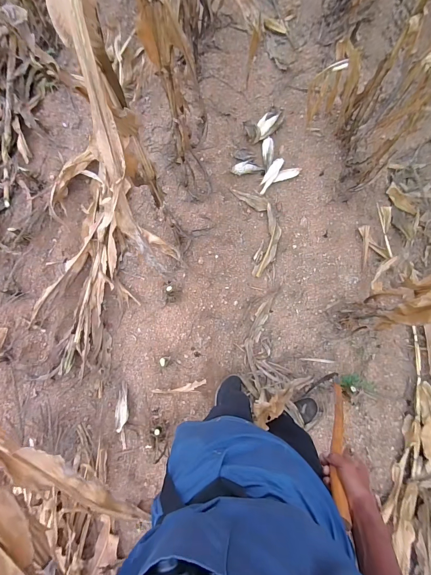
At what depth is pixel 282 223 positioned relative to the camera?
157.0cm

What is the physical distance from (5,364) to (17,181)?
38.52 inches

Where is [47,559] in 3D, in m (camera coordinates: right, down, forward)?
(-0.337, 0.548, 0.571)

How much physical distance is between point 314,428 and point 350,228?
1.011 metres

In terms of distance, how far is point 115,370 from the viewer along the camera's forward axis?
1.400 meters

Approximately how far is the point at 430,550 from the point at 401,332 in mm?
954

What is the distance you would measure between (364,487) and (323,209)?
4.208 ft

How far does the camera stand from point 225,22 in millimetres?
1698

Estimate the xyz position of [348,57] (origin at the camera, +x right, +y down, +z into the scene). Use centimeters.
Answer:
(55.1, -95.2, 117.2)

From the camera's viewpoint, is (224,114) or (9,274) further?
(224,114)

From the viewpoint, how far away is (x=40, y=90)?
5.528 ft

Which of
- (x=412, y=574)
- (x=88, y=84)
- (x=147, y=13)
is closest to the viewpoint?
(x=88, y=84)

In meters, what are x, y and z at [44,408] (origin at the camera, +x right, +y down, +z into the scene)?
(-0.791, 0.557, 1.312)

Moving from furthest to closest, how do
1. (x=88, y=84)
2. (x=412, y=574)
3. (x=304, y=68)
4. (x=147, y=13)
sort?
(x=304, y=68) > (x=412, y=574) > (x=147, y=13) > (x=88, y=84)

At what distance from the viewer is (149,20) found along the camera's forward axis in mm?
767

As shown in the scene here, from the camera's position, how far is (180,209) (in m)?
1.500

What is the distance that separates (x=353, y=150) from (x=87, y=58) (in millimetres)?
1491

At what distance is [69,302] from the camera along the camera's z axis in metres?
1.448

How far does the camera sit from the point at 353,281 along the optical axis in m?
1.440

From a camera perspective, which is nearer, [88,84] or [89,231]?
[88,84]

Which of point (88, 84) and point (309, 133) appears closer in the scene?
point (88, 84)

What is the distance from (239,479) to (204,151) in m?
1.506

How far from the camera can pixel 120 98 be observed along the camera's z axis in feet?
2.081
